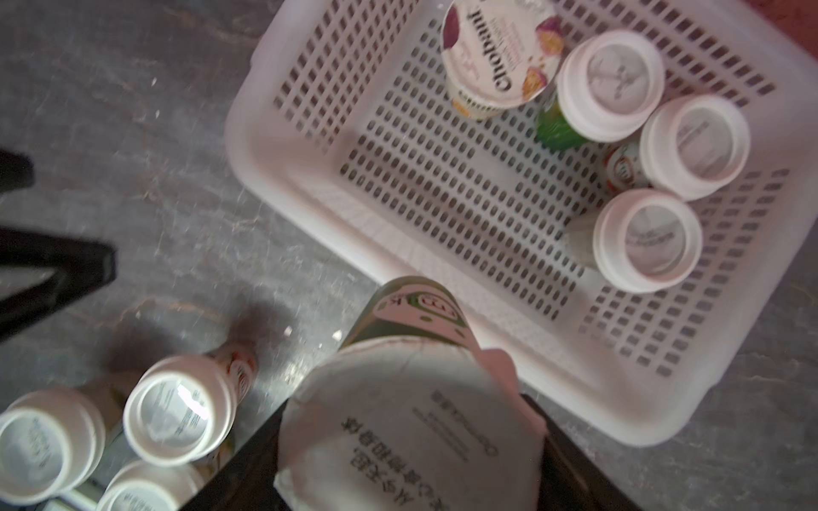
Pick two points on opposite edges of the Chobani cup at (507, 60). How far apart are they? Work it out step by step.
True span ≈ 9.3 cm
Edges: (442, 60), (561, 60)
Span in pixels = 561 - 442 = 119 px
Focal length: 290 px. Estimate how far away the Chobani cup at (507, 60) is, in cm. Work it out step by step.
Depth = focal length * true span / span in pixels = 290 * 9.3 / 119 = 22.7 cm
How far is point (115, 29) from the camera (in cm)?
27.6
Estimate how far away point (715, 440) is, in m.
0.298
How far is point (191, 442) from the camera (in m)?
0.211
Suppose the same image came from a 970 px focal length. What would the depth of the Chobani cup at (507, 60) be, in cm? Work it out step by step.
Depth = focal length * true span / span in pixels = 970 * 9.3 / 119 = 75.8 cm
